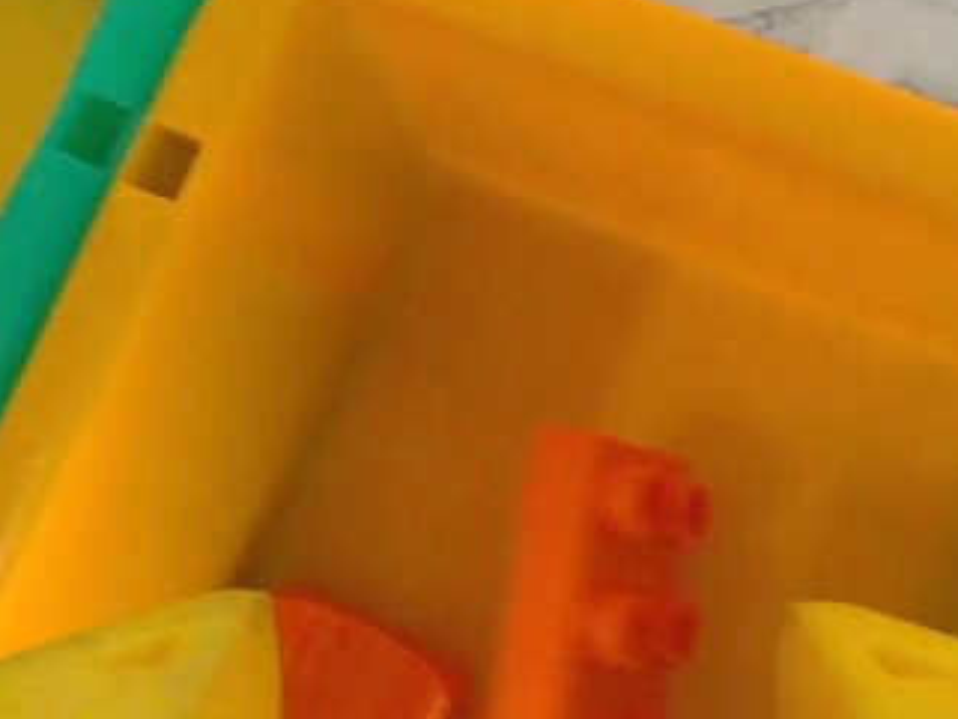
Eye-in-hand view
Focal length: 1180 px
> Can you tell me whether the orange brick at pixel column 601, row 589 is within 0.1 metres of the gripper's fingertips in a straight line?
Yes
> If the robot moves its gripper to the left, does the gripper head away from the yellow-orange bin at pixel column 762, row 168?
Yes
> If the robot picked up the yellow-orange bin at pixel column 762, row 168 and carried it over to the orange brick at pixel column 601, row 589, would it move up or down in the image?
Down
